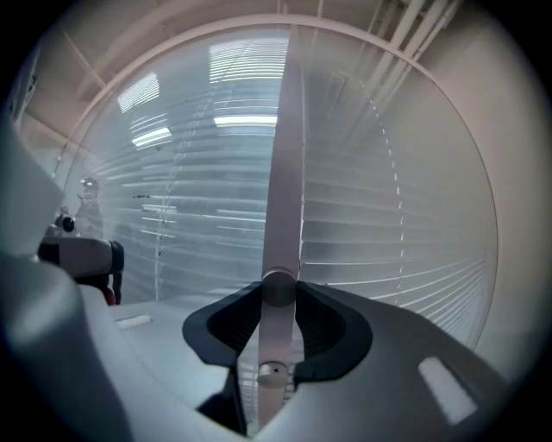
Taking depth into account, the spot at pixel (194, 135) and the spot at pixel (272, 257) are 23.1 centimetres apart.
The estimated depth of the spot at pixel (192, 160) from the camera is 16.9 centimetres.
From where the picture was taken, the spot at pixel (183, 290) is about 14.3 centimetres away.
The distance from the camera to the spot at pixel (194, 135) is 17.5 centimetres.
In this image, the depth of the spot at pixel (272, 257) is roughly 10.4 centimetres.
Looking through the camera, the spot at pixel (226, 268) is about 14.9 centimetres away.
